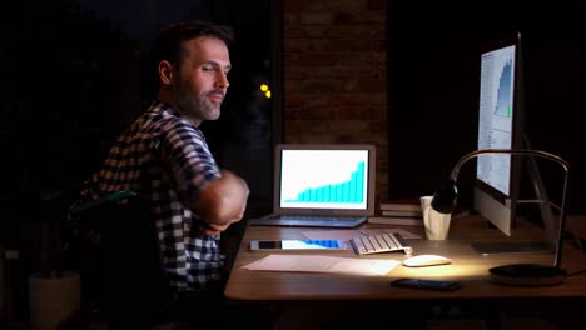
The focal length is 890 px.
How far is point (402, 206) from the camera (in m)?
3.467
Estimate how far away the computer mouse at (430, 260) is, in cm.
254.9
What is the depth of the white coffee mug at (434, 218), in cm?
304.7
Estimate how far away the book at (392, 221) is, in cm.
342.7
